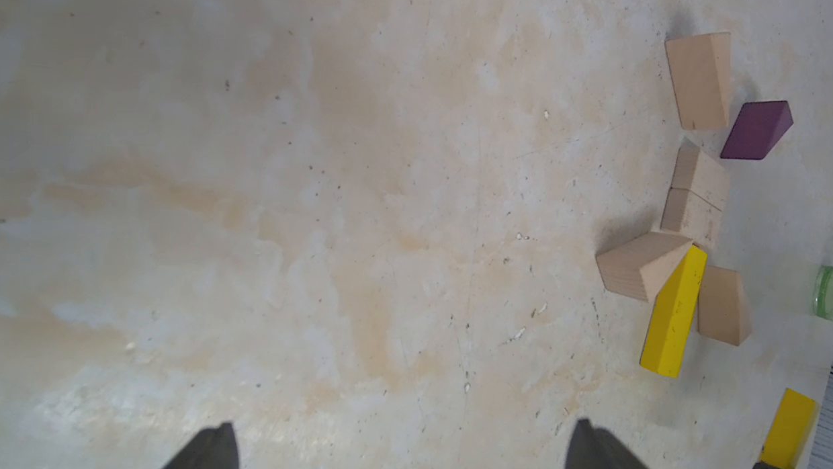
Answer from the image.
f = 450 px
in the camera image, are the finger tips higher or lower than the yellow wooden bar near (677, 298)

In the camera image, the finger tips appear lower than the yellow wooden bar near (677, 298).

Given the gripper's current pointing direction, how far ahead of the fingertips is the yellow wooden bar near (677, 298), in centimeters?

18.2 cm in the pointing direction.

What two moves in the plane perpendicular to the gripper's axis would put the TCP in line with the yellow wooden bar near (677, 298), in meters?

It's 0.202 m right and 0.121 m down.

